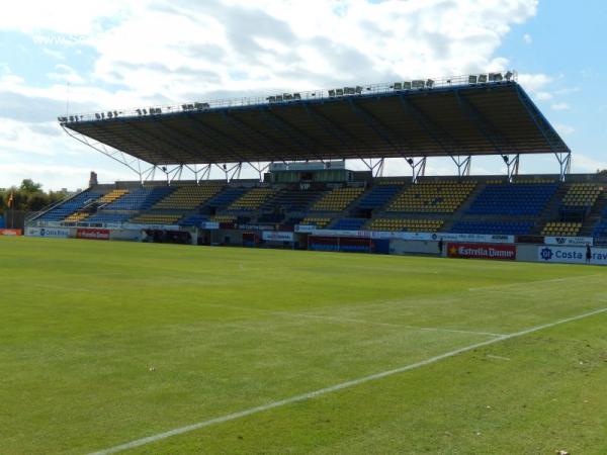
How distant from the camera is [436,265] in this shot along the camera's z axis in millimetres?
42406

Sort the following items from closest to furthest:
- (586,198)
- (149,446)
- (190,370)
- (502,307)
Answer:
(149,446) → (190,370) → (502,307) → (586,198)

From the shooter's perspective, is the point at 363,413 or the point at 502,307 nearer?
the point at 363,413

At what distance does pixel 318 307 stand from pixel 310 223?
5625 cm

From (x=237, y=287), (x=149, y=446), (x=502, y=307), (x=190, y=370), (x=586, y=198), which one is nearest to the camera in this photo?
(x=149, y=446)

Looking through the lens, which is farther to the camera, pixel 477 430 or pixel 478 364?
pixel 478 364

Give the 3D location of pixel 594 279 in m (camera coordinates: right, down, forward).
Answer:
(15.72, 2.82, 32.16)

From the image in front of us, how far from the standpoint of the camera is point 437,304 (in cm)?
1830

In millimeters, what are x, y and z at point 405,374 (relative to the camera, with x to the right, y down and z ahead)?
(1546, 2239, 9047)

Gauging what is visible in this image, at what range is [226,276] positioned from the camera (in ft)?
90.0

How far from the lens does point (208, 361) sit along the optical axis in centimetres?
955

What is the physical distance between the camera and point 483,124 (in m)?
62.6

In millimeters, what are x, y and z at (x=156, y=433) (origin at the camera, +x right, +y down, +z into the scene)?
(-1523, 2131, 6156)

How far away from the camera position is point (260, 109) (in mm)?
70062

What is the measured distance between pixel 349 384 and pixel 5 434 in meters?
4.33

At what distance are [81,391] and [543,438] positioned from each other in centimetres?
553

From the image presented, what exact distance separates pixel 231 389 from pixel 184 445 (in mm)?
2073

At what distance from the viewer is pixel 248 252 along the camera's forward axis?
56.1 metres

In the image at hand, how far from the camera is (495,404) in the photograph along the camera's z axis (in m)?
7.61

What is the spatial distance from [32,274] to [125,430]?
21.2 metres

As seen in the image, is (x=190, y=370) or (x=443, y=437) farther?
(x=190, y=370)

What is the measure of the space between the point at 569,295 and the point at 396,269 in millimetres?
14913

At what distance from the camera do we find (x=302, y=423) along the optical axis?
6.62 m
